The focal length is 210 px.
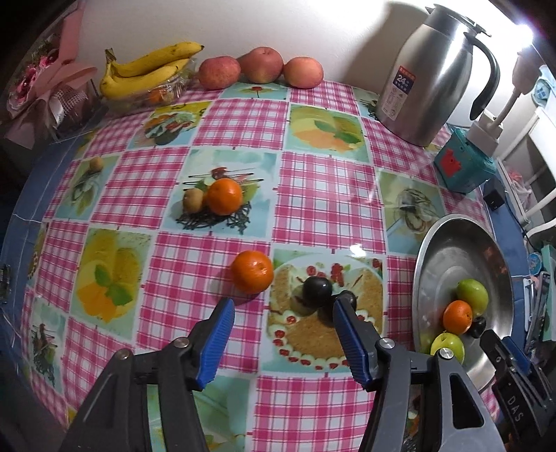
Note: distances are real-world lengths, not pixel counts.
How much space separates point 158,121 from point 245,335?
0.342m

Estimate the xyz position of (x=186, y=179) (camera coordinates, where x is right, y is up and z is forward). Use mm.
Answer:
(-113, 78, 227)

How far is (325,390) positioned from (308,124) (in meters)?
0.325

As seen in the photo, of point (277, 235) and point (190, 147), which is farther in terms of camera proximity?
point (190, 147)

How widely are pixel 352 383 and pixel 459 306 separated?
14.1cm

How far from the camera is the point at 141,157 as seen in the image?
0.237 metres

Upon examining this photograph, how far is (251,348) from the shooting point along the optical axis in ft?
0.554

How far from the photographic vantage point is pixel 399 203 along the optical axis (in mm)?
236

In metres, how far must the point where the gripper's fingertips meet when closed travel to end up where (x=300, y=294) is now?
0.063

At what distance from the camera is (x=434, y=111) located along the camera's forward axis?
222mm

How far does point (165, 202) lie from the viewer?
215 millimetres

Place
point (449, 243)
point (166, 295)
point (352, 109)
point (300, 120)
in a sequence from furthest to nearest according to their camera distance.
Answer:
point (352, 109), point (300, 120), point (449, 243), point (166, 295)

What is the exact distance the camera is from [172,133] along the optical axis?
253 mm

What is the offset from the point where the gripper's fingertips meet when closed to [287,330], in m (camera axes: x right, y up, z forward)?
(0.005, -0.041, 0.047)

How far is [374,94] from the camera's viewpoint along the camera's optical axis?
343mm

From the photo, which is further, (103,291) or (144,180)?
(144,180)

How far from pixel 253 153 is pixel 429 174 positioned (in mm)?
269

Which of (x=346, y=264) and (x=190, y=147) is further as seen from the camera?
(x=190, y=147)

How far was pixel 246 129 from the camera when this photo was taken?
25.9 cm

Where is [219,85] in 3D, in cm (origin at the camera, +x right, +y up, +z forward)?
(-11.1, 28.6, 29.2)

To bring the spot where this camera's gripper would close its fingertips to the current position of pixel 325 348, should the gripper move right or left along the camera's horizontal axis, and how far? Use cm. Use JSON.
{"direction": "right", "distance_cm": 4.0}

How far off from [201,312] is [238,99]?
32.4cm

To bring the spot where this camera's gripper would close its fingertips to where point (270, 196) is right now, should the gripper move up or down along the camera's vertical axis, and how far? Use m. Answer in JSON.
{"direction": "up", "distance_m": 0.086}

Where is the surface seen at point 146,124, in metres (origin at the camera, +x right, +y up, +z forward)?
(-0.226, 0.199, 0.261)

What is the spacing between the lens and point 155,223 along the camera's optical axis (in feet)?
0.671

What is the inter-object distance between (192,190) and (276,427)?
0.242 m

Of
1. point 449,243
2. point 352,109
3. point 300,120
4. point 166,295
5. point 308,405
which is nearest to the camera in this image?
point 308,405
